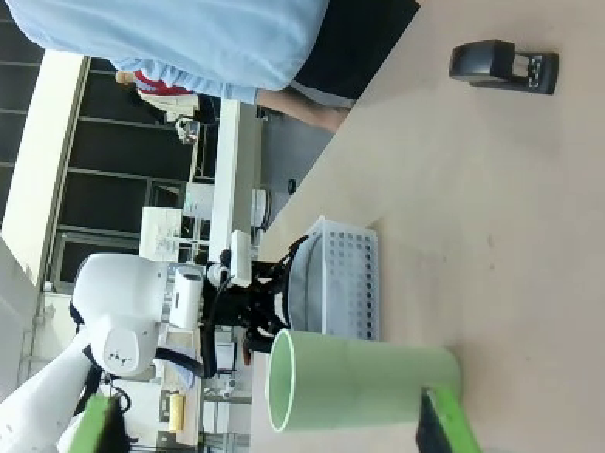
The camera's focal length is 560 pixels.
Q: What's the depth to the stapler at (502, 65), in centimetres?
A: I'd estimate 35.9 cm.
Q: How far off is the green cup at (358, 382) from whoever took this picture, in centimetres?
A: Depth: 43.1 cm.
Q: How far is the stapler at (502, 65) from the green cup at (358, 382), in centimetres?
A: Estimated: 26.6 cm.
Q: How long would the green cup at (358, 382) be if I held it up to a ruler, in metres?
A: 0.176 m.
